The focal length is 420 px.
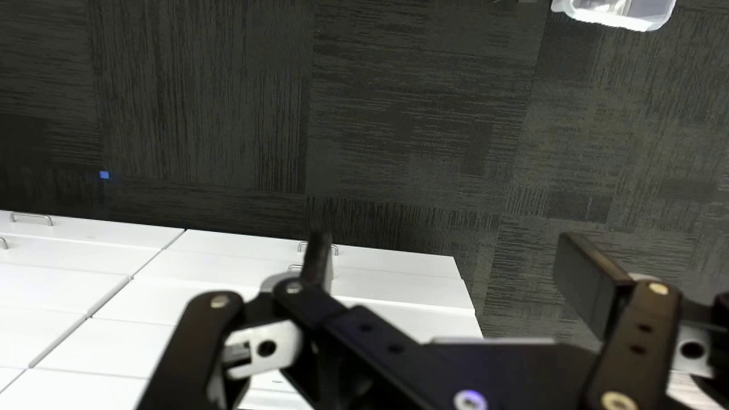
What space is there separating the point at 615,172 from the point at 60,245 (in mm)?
1541

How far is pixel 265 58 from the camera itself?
114.0 centimetres

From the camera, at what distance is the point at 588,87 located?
1.155 meters

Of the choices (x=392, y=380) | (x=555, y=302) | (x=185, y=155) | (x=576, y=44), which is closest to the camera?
(x=392, y=380)

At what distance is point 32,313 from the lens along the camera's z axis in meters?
0.797

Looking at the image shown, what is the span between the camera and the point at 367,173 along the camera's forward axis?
4.105 feet

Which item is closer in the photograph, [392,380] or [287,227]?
[392,380]

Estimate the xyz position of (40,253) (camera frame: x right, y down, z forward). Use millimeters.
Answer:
(-791, 114, 1015)

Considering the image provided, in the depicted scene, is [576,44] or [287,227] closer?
[576,44]

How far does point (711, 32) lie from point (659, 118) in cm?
23.8

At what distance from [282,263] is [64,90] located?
798mm

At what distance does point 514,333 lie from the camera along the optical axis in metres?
1.415

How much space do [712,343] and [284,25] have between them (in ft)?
3.825

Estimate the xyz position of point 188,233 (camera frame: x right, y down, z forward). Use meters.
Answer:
(-0.521, 0.080, 1.223)

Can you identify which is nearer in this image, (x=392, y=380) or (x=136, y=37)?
(x=392, y=380)

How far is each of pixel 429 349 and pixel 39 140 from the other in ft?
5.019

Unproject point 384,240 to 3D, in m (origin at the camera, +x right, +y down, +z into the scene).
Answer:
(0.055, 0.108, 1.325)

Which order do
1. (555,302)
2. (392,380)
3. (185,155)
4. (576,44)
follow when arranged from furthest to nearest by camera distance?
(555,302) → (185,155) → (576,44) → (392,380)

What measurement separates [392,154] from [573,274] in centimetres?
109.5

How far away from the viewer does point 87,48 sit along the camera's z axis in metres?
1.142

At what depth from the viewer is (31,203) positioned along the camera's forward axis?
51.49 inches

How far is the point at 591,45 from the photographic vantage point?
1.116 metres

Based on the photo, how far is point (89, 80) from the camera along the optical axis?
1.172 m
